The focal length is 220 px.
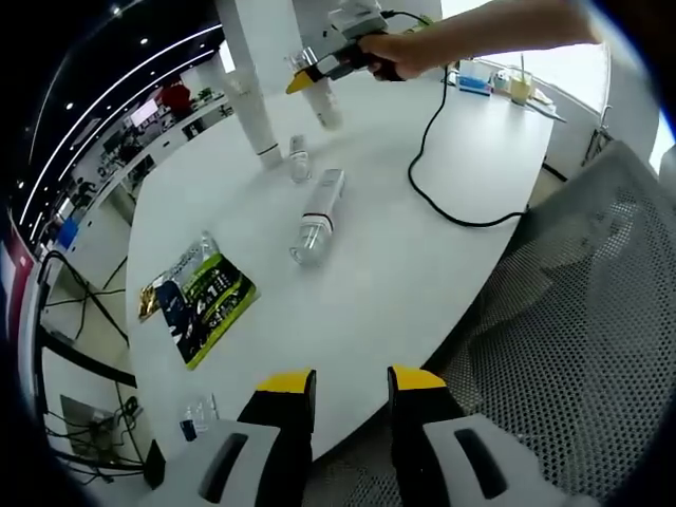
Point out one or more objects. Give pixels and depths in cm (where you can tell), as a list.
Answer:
- white table (423, 211): 22.6 cm
- green printed packet (196, 301): 20.1 cm
- black cable (409, 172)
- mesh chair (570, 349)
- tall white tube (252, 116): 25.2 cm
- small clear bottle (299, 158)

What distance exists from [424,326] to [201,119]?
486.8 centimetres

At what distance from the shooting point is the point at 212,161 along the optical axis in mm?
428

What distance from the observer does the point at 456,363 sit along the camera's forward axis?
0.147m

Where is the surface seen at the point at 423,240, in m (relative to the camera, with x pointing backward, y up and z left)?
(-0.205, 0.026, -0.071)

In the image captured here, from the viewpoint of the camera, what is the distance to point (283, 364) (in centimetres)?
16.0

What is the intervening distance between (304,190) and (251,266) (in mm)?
123

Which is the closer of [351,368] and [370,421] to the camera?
[370,421]

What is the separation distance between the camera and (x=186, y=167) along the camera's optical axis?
468mm

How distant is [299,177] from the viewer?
286mm

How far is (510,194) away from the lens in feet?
0.741

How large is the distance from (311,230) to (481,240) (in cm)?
16.7

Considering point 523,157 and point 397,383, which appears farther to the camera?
point 523,157

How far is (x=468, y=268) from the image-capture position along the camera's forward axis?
18.1 centimetres

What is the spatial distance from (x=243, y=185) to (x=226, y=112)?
15.110 feet

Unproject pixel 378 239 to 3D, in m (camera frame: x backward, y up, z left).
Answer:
(-0.213, 0.027, -0.029)

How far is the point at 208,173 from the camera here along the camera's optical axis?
38.7 centimetres

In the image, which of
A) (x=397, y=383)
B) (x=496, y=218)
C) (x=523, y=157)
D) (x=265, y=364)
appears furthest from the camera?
(x=523, y=157)
